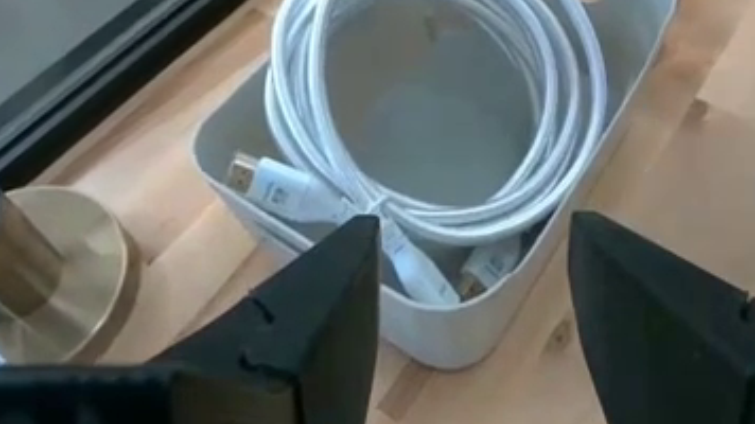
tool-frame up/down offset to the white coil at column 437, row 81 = 59 millimeters down
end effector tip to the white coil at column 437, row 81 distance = 284 millimeters
